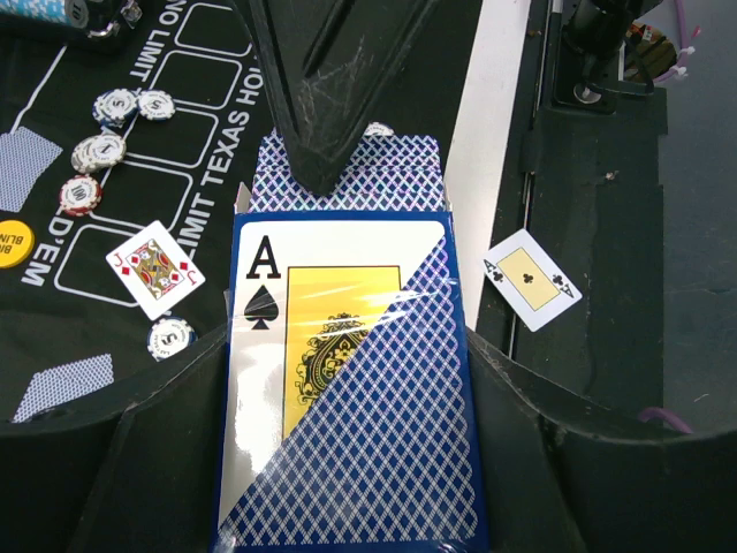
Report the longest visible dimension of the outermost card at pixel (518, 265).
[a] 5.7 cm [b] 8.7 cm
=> b
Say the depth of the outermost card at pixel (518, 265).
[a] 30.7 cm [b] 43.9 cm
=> b
